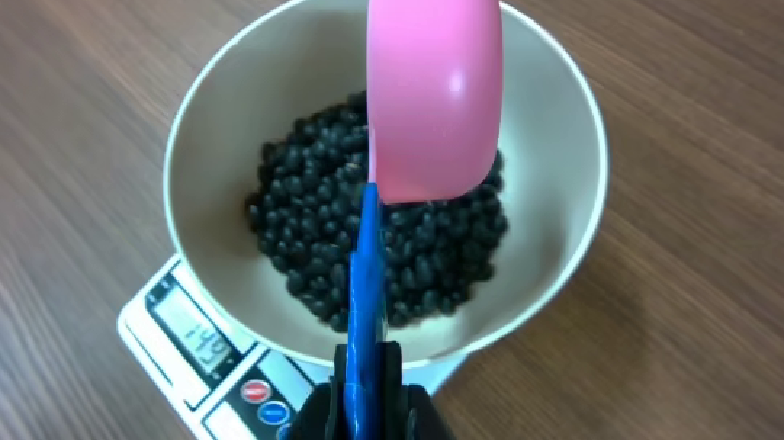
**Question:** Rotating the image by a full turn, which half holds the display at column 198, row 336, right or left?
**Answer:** Left.

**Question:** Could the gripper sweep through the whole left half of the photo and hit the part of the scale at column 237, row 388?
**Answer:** Yes.

